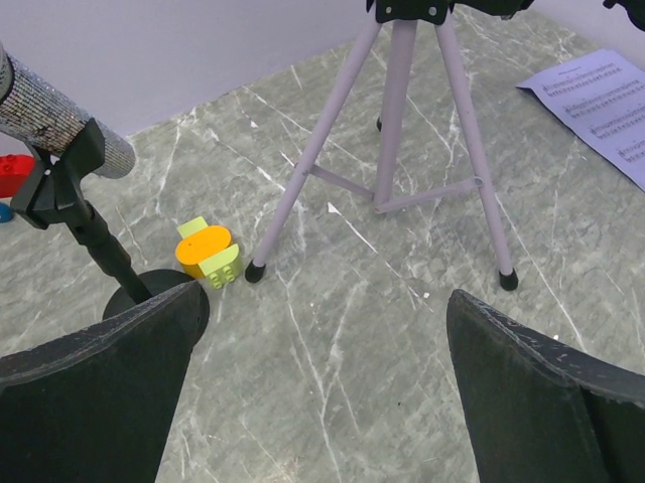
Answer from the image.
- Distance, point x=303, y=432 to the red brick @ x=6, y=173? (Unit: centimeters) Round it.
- Approx. 45 cm
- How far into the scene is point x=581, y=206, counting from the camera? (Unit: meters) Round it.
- Approx. 0.55 m
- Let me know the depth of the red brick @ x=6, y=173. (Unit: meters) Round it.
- Approx. 0.52 m
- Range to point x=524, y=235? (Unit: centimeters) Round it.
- Approx. 53 cm
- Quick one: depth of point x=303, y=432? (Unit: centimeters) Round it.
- Approx. 41 cm
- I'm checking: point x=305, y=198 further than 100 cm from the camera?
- No
